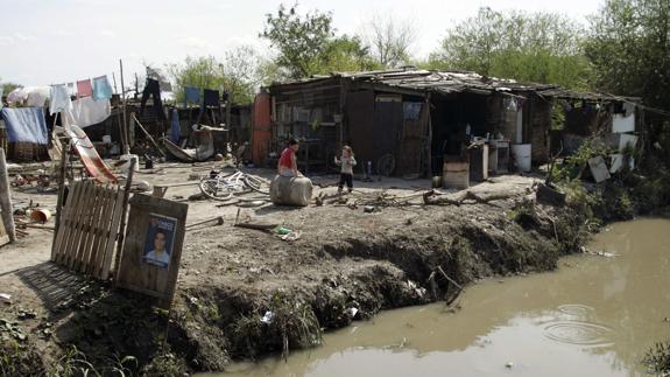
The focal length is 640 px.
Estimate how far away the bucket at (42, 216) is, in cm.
1081.2
